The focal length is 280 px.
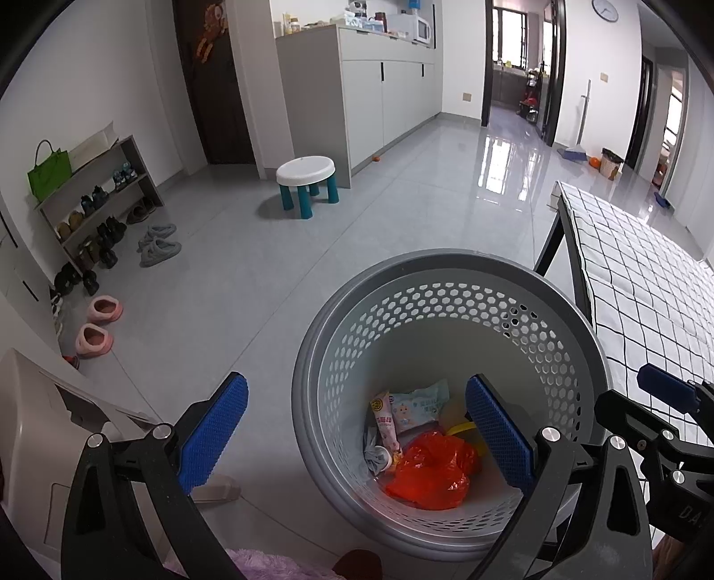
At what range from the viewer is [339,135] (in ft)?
3.634

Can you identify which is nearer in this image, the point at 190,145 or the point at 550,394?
the point at 550,394

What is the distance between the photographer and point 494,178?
1404 millimetres

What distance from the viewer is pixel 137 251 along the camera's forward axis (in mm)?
1149

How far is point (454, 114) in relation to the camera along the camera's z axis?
2358 millimetres

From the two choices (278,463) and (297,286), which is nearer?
(278,463)

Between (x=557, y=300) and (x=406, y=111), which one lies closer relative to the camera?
(x=557, y=300)

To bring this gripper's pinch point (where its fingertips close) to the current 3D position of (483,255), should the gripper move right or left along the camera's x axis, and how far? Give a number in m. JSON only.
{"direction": "right", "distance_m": 0.125}

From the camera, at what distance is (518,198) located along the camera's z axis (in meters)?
1.253

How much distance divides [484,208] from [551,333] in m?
1.135

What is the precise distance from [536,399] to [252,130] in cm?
167.3

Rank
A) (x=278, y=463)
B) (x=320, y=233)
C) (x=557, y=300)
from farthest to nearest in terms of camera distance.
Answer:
1. (x=320, y=233)
2. (x=278, y=463)
3. (x=557, y=300)

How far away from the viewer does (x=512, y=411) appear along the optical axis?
3.08 inches

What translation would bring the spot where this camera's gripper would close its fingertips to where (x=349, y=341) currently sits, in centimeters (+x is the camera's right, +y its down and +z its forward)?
(-0.8, 0.5, 12.2)

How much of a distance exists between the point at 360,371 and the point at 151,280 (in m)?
1.166

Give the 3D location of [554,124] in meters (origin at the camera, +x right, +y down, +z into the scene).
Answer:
(2.016, -1.784, 1.823)

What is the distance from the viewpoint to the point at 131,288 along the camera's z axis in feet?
3.145

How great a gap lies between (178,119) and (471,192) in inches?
86.98

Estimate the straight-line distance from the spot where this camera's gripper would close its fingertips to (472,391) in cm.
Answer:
5.5

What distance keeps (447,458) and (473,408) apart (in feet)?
0.708

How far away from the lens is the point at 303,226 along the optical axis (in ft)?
3.646

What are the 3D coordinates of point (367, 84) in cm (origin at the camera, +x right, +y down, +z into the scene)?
(4.7, -106.2, 105.7)

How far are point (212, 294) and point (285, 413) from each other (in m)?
0.536

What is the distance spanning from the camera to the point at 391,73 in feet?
3.938

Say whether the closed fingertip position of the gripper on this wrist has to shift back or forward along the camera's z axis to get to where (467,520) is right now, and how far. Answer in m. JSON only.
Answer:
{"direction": "forward", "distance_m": 0.028}

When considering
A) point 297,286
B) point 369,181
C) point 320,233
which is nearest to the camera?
point 297,286

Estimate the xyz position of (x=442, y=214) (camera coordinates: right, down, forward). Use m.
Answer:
(0.373, -0.371, 1.132)
